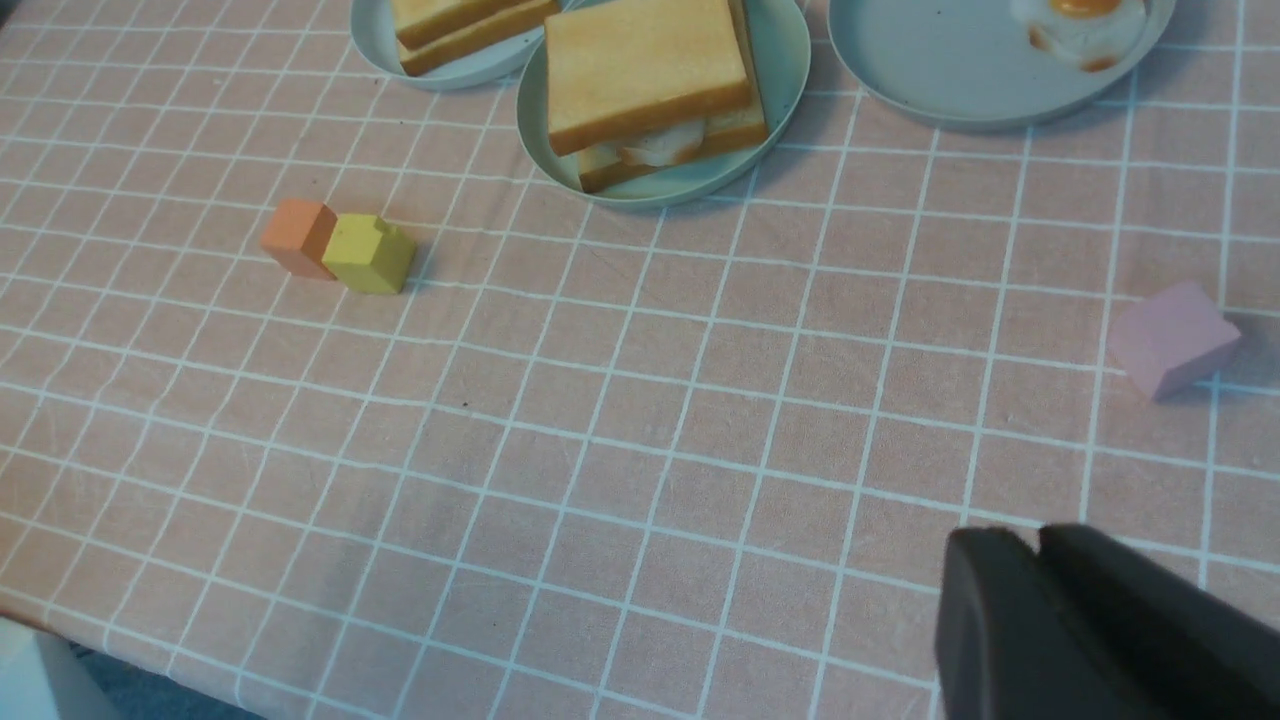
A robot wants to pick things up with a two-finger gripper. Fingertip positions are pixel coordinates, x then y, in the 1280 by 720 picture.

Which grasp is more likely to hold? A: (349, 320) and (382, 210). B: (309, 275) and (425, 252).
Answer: A

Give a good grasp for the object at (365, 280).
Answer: [[364, 316], [388, 214]]

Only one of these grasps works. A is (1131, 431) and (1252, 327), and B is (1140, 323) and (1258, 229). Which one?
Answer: A

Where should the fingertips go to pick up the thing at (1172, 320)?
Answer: [[1084, 370], [1244, 332]]

